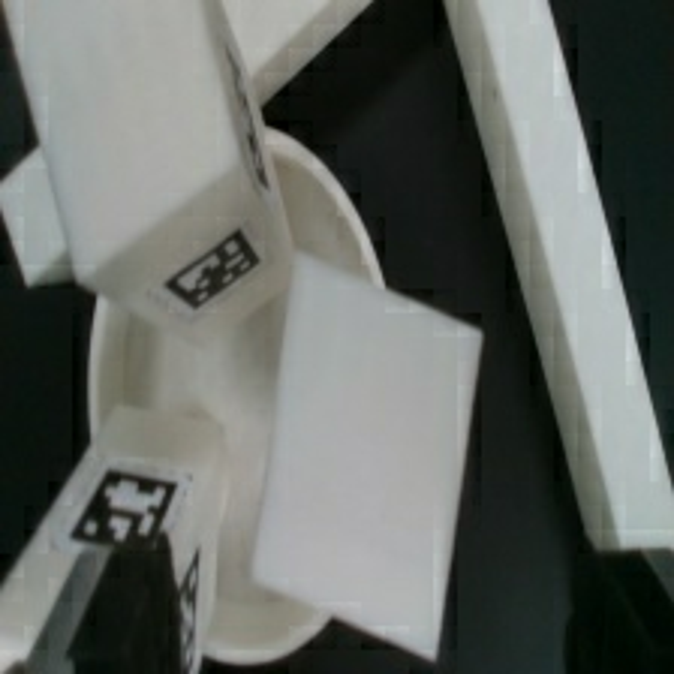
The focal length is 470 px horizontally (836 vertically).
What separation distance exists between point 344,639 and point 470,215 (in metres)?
0.108

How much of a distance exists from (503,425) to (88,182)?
0.506ft

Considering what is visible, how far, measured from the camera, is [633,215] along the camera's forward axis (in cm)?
18.6

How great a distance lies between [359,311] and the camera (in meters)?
0.084

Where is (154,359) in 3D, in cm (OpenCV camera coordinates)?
(-6.9, 0.6, 17.5)

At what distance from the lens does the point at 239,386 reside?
17.7 cm

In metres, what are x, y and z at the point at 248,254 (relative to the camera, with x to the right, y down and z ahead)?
(-0.024, -0.011, 0.124)

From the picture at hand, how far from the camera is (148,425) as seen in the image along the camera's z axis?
14.9 centimetres

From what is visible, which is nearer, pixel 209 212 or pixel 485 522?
pixel 209 212

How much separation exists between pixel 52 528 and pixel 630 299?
0.655 feet

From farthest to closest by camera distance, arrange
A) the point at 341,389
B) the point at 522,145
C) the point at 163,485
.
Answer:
1. the point at 522,145
2. the point at 163,485
3. the point at 341,389

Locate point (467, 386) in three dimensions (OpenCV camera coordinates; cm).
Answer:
(2.2, 0.6, 8.4)

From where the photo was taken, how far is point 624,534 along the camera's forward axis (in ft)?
0.527

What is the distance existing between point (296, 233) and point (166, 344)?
0.175 ft

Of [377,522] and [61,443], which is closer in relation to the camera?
[377,522]

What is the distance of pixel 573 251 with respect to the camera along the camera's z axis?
15.4 centimetres

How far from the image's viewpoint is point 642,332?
0.188m

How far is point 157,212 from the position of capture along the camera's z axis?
0.091 m

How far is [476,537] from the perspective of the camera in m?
0.191

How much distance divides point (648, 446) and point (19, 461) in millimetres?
229

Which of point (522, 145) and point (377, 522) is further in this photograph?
point (522, 145)

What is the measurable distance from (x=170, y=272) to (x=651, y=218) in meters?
0.178

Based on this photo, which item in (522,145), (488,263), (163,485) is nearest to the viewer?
(163,485)
